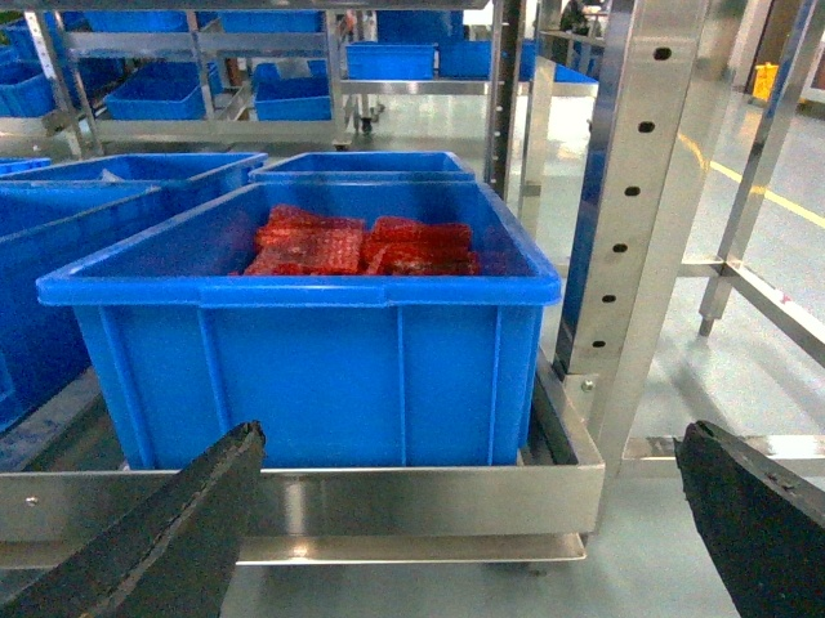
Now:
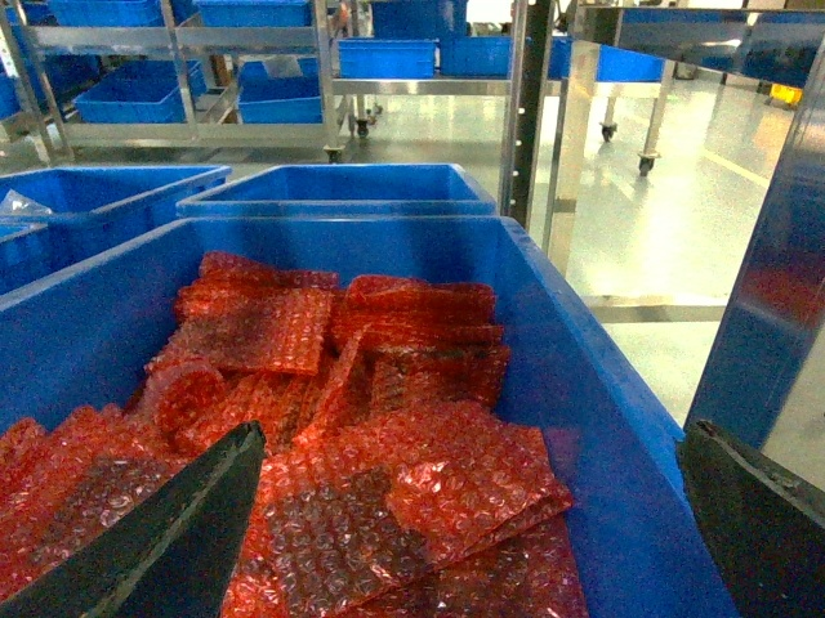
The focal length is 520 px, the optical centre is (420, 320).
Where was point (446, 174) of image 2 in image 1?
[442, 159]
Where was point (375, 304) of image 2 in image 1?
[391, 236]
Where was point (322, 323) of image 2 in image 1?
[357, 246]
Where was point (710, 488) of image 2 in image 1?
on the gripper
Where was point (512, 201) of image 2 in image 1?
[493, 180]
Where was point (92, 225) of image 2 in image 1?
[188, 189]
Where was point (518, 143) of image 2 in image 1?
[497, 134]
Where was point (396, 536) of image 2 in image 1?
hidden
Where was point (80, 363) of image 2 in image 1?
[213, 261]
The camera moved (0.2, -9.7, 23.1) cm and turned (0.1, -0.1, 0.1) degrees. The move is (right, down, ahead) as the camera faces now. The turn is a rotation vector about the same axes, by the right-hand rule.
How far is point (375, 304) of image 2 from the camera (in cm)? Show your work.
Same point in image 1: (391, 236)
Lens distortion: small
Corrected for the turn = (391, 236) rotated by (-0.1, 0.1, -0.1) degrees = (392, 237)
Parallax in y = 237 - 304 = -67 px
Pixels from centre = 237 - 320 = -83 px
Depth = (focal length × move down - pixels from centre × move ahead) / parallax = (520 × (-9.7) - (-83) × 23.1) / (-67) = (-5044 - (-1917.3)) / (-67) = -3126.7 / (-67) = 46.7 cm
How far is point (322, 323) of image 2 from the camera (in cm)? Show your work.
Same point in image 1: (357, 246)
Lens distortion: small
Corrected for the turn = (357, 246) rotated by (-0.1, 0.1, -0.1) degrees = (358, 247)
Parallax in y = 247 - 323 = -76 px
Pixels from centre = 247 - 320 = -73 px
Depth = (focal length × move down - pixels from centre × move ahead) / parallax = (520 × (-9.7) - (-73) × 23.1) / (-76) = (-5044 - (-1686.3)) / (-76) = -3357.7 / (-76) = 44.2 cm
